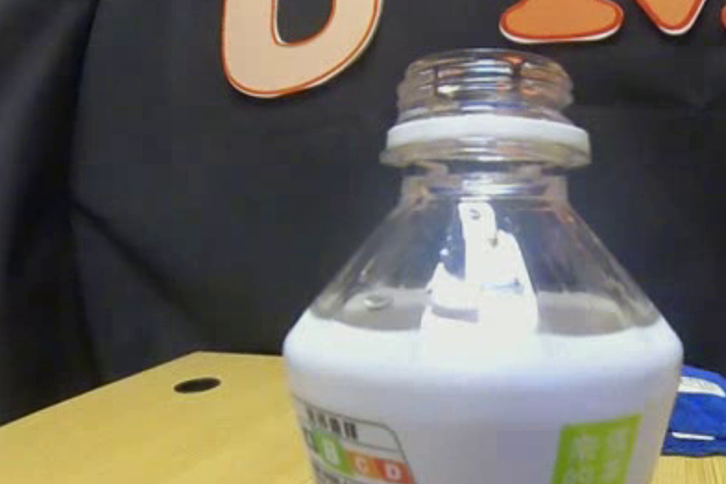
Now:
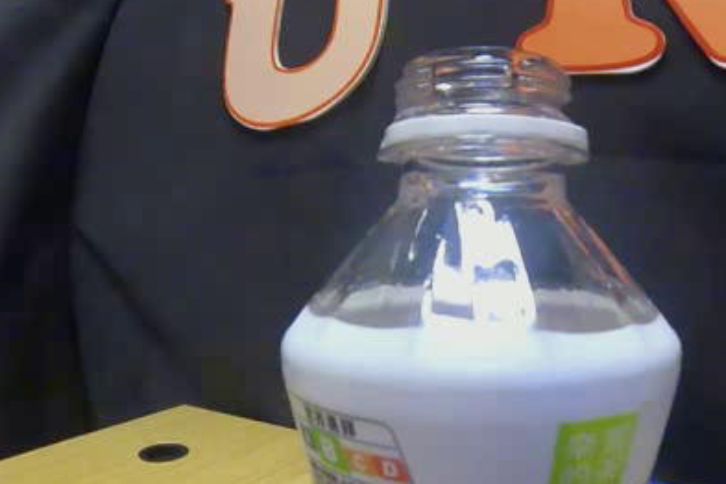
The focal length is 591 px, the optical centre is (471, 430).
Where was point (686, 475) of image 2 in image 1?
hidden
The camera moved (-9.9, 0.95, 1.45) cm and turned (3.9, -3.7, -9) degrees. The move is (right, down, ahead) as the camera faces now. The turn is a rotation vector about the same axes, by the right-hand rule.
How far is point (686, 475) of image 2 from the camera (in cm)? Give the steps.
Same point in image 1: hidden, so can't triangulate
Depth ≈ 46.6 cm
